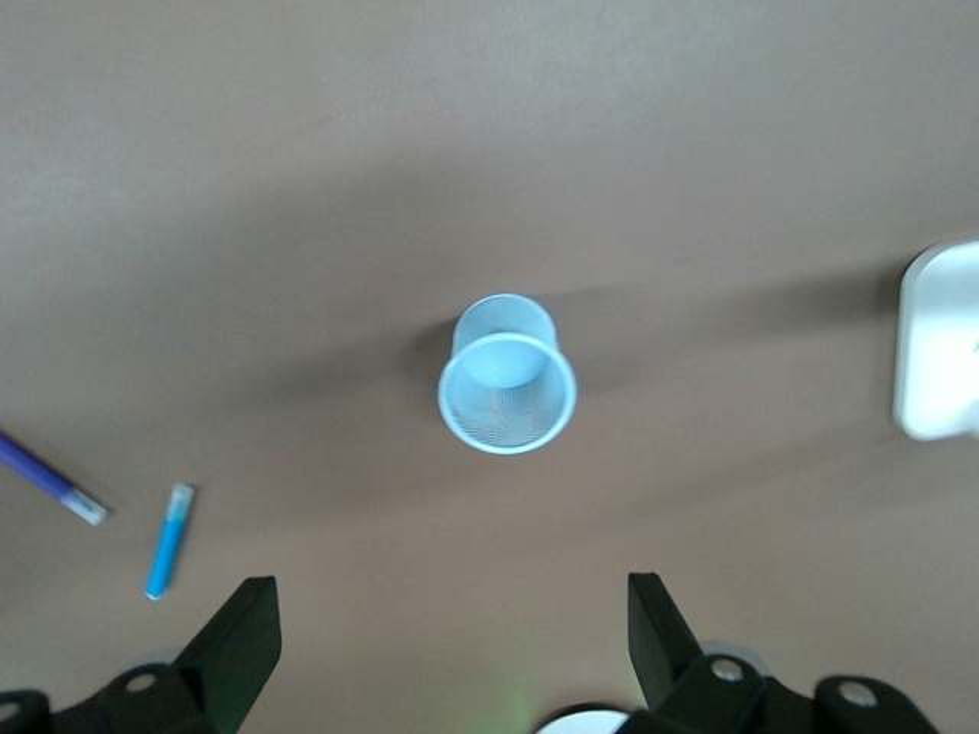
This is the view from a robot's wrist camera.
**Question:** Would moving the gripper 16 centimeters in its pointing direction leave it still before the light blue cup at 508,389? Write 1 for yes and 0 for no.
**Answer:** 1

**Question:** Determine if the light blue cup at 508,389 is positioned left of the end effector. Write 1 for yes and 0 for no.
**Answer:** 0

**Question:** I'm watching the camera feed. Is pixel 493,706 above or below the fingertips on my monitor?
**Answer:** below

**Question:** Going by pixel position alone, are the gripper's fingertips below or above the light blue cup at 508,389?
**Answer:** below

